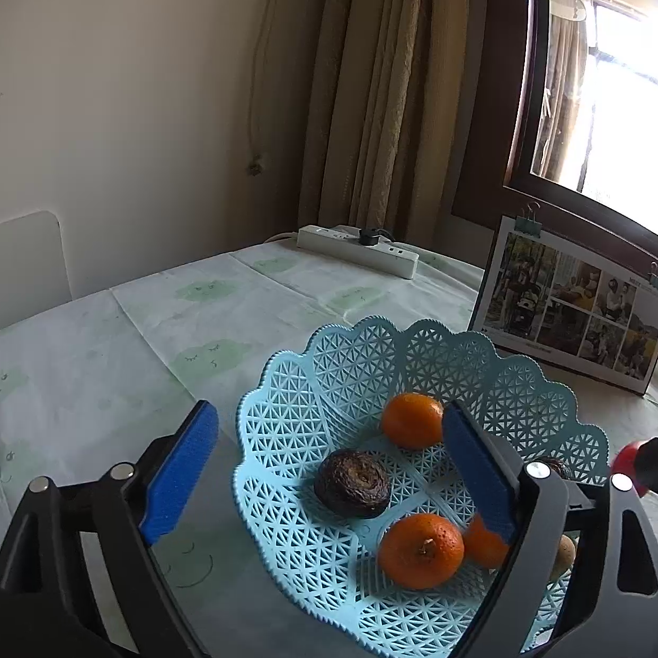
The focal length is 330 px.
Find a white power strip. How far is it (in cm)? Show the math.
Position in the image: (382, 256)
Edge pixels: (298, 232), (416, 266)
Apparent size = √((416 - 298)² + (266 - 232)²) = 123 px
Physical size ≈ 18.8 cm
Depth = focal length · physical size / apparent size = 330 · 18.8 / 123 = 50.4 cm
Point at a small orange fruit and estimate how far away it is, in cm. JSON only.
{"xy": [420, 553], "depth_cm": 10.7}
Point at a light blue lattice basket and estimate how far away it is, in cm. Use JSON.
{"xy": [320, 400], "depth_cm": 19.4}
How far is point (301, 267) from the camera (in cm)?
43.2
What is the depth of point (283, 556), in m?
0.097
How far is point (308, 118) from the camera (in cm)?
70.0
